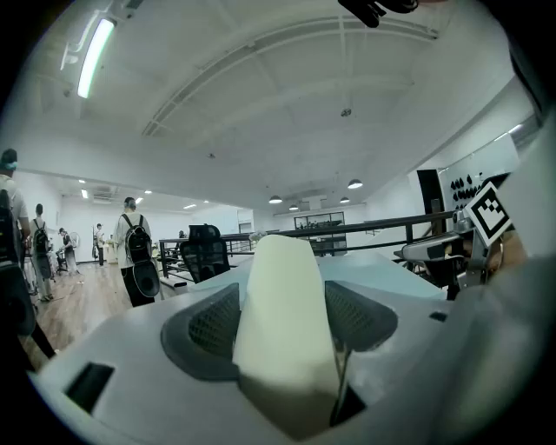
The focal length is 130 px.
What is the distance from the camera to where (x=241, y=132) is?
2.770m

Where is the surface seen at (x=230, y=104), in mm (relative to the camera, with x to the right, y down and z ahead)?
(-957, -2273, 1970)

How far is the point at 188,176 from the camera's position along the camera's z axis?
9.602ft

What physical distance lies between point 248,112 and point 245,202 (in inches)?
125.44

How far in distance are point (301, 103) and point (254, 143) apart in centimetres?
159.8

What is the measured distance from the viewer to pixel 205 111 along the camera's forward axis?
1961 millimetres

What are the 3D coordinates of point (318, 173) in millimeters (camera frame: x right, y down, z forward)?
(1493, -1855, 4810)

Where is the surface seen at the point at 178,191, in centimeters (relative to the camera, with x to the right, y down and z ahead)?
(-248.9, -72.8, 272.3)

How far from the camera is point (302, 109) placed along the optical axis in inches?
89.24

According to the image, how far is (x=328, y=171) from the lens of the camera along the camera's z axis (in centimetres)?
465.2

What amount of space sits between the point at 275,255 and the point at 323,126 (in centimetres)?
367.9

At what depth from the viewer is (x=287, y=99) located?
2030 mm

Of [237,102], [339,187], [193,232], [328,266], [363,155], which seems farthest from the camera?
[339,187]

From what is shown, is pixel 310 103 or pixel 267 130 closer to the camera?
pixel 310 103

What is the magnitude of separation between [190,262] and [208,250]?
0.213m

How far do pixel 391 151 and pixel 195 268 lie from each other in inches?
206.64

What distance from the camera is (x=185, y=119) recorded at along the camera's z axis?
76.95 inches

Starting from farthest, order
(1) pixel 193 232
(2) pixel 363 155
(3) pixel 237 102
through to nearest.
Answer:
1. (2) pixel 363 155
2. (3) pixel 237 102
3. (1) pixel 193 232

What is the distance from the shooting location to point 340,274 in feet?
2.259

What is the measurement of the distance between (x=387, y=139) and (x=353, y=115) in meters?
1.372

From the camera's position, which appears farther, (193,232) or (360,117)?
(360,117)

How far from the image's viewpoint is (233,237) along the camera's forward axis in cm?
157.3

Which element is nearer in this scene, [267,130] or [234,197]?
[267,130]
